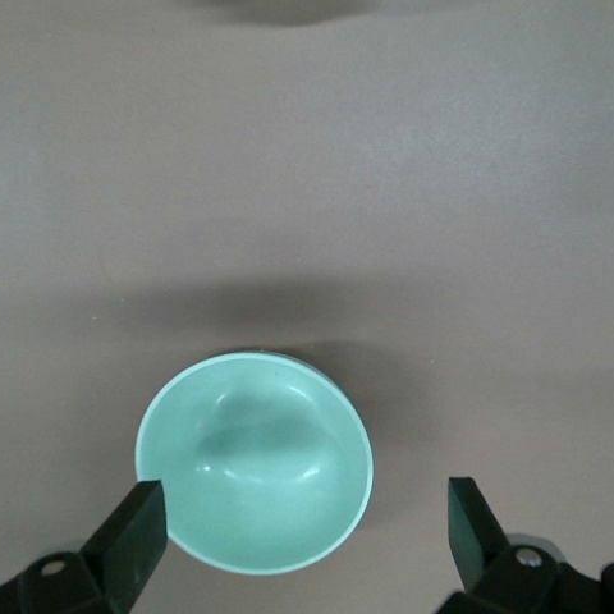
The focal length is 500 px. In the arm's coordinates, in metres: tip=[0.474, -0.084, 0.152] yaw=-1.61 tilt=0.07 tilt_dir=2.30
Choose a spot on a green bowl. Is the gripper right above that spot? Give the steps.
Green bowl: pixel (255, 444)
Where the gripper would land: (328, 381)
Error right in the image ≈ -0.050 m
Error up in the image ≈ -0.053 m
Image right, in the arm's axes = (cos(yaw), sin(yaw)) = (cos(-1.61), sin(-1.61)) = (-0.039, -0.999)
Image up, in the arm's axes = (-sin(yaw), cos(yaw)) = (0.999, -0.039)
Move = error right * image right + error up * image up = -0.050 * (-0.039, -0.999) + (-0.053) * (0.999, -0.039) = (-0.051, 0.052) m
Goal = tip + move = (0.474, -0.084) + (-0.051, 0.052) = (0.423, -0.032) m
Distance to move = sqrt((-0.051)^2 + 0.052^2) = 0.073 m
Lined up (within 0.02 m)? 0.073 >= 0.02, so no
